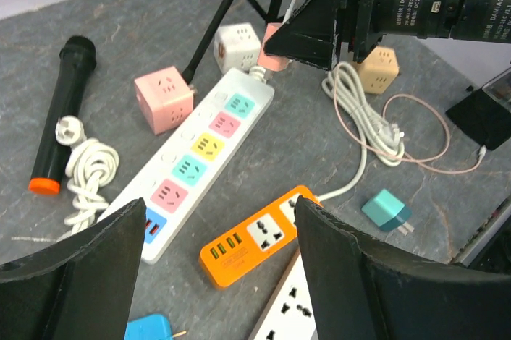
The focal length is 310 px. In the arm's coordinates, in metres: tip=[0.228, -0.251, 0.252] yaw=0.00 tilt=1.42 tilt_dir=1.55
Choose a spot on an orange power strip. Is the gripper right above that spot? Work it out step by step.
Orange power strip: at (242, 247)
Where the gripper would land: (203, 292)
Offset right in the picture: about 0.042 m
Offset up in the picture: about 0.042 m
Picture right, in the arm's axes = (cos(yaw), sin(yaw)) = (cos(0.00), sin(0.00)) = (1.000, 0.000)
Picture up, in the arm's axes = (-sin(yaw), cos(yaw)) = (0.000, 1.000)
Move = offset right * picture right + offset up * picture up = 0.042 * (1.000, 0.000) + 0.042 * (0.000, 1.000) = (0.042, 0.042) m
Target = tip + move = (0.228, -0.251) + (0.042, 0.042) = (0.270, -0.209) m
Distance to move = sqrt(0.042^2 + 0.042^2) = 0.059 m
Lined up (within 0.02 m)? 0.059 >= 0.02, so no
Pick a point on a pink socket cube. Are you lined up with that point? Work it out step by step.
Pink socket cube: at (163, 93)
Where the gripper would land: (203, 292)
Offset right in the picture: about -0.060 m
Offset up in the picture: about 0.229 m
Picture right, in the arm's axes = (cos(yaw), sin(yaw)) = (cos(0.00), sin(0.00)) = (1.000, 0.000)
Picture up, in the arm's axes = (-sin(yaw), cos(yaw)) = (0.000, 1.000)
Move = offset right * picture right + offset up * picture up = -0.060 * (1.000, 0.000) + 0.229 * (0.000, 1.000) = (-0.060, 0.229) m
Target = tip + move = (0.228, -0.251) + (-0.060, 0.229) = (0.168, -0.022) m
Distance to move = sqrt((-0.060)^2 + 0.229^2) = 0.237 m
Lined up (within 0.02 m)? 0.237 >= 0.02, so no
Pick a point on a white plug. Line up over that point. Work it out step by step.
White plug: at (237, 40)
Where the gripper would land: (203, 292)
Offset right in the picture: about 0.038 m
Offset up in the picture: about 0.346 m
Picture right, in the arm's axes = (cos(yaw), sin(yaw)) = (cos(0.00), sin(0.00)) = (1.000, 0.000)
Picture up, in the arm's axes = (-sin(yaw), cos(yaw)) = (0.000, 1.000)
Move = offset right * picture right + offset up * picture up = 0.038 * (1.000, 0.000) + 0.346 * (0.000, 1.000) = (0.038, 0.346) m
Target = tip + move = (0.228, -0.251) + (0.038, 0.346) = (0.266, 0.095) m
Distance to move = sqrt(0.038^2 + 0.346^2) = 0.348 m
Already lined up (within 0.02 m)? 0.348 >= 0.02, so no
